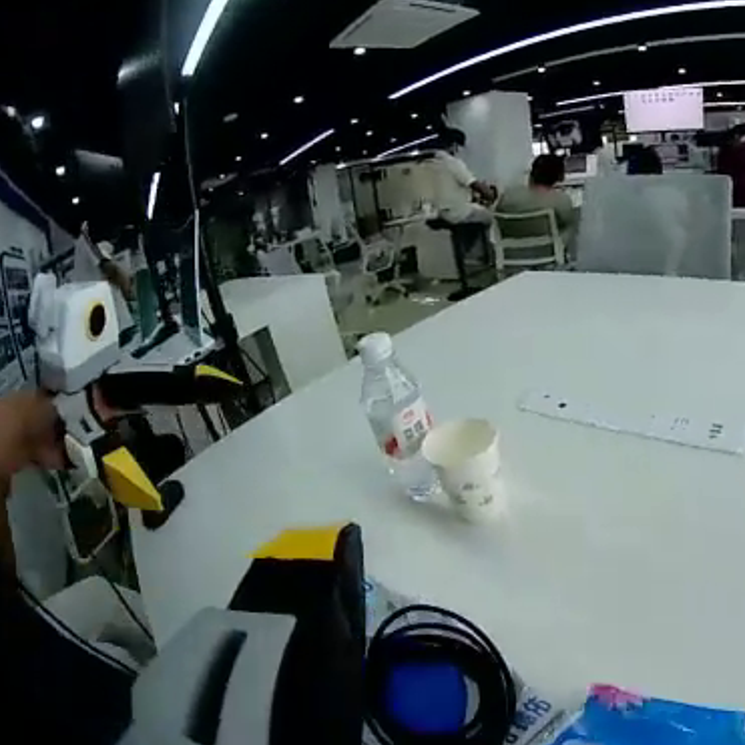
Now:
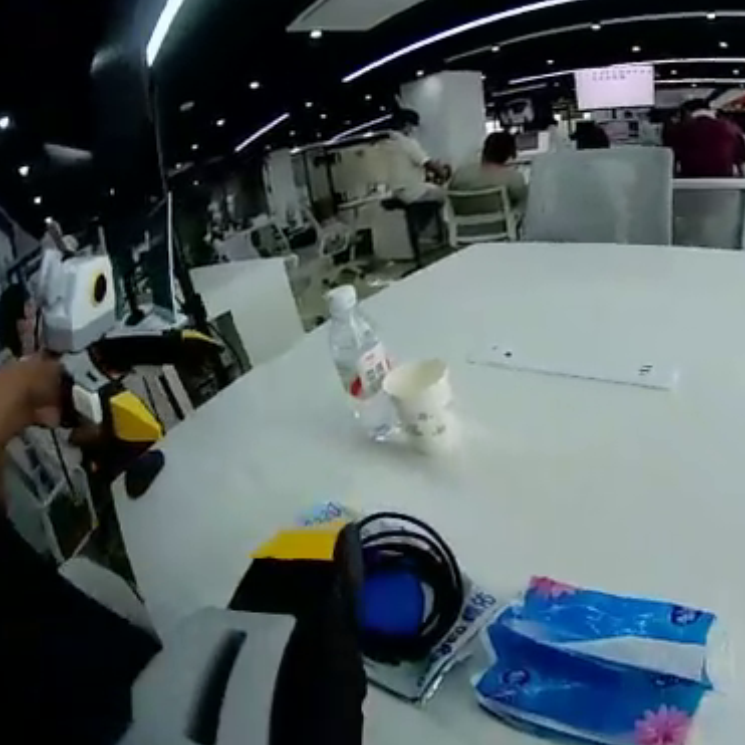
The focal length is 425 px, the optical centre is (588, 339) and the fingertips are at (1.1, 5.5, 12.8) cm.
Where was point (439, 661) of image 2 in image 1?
out of view
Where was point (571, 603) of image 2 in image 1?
[637, 715]
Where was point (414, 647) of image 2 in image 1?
out of view
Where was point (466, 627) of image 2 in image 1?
[518, 736]
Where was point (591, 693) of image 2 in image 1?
out of view
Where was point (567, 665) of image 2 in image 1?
out of view
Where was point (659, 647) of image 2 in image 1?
out of view
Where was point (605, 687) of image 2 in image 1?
out of view
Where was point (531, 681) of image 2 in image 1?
out of view
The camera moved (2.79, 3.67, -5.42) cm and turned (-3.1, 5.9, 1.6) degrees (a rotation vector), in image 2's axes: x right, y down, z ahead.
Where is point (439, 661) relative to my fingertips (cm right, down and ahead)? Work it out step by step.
Match in image 1: out of view, so can't triangulate
Estimated depth ≈ 20.9 cm
Right of the camera ≈ -10.0 cm
Down from the camera ≈ 21.5 cm
From the fingertips = (right, down, depth) − fingertips = (-10.0, 21.5, 20.9) − (1.1, 5.5, 12.8) = (-11.1, 16.0, 8.1) cm
Would the fingertips close on that exact spot? no
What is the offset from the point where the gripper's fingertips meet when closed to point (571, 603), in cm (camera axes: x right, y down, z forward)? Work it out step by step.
Match in image 1: (637, 715)
Lens distortion: too large to triangulate
Estimated depth ≈ 24.4 cm
Right of the camera ≈ -1.2 cm
Down from the camera ≈ 17.6 cm
From the fingertips = (right, down, depth) − fingertips = (-1.2, 17.6, 24.4) − (1.1, 5.5, 12.8) = (-2.3, 12.1, 11.6) cm
Would the fingertips close on that exact spot? no
